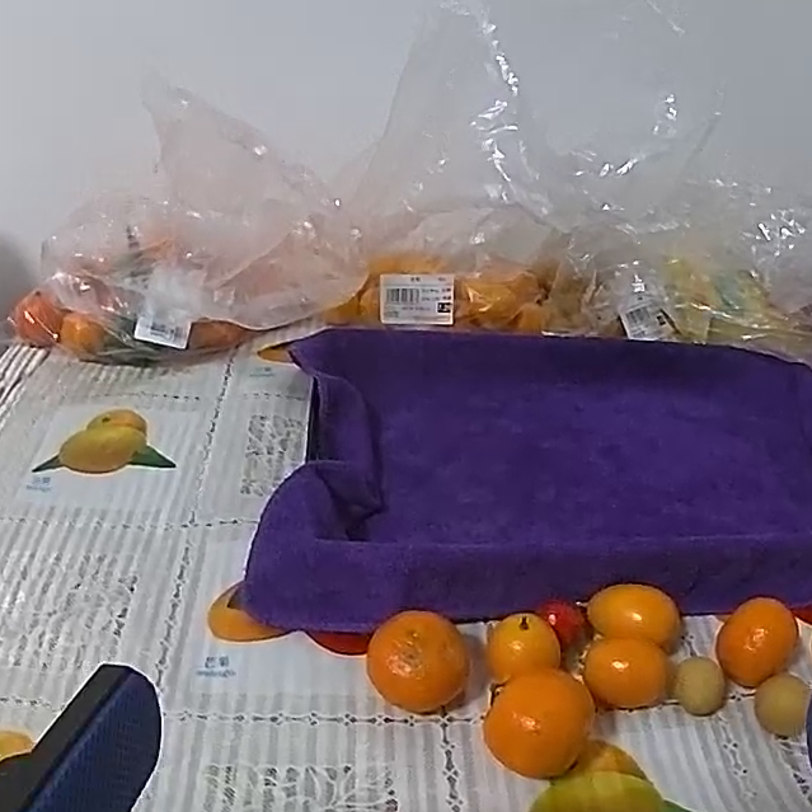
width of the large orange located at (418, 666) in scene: 4.1 cm.
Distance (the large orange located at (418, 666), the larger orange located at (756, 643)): 14.8 cm.
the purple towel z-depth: 44.4 cm.
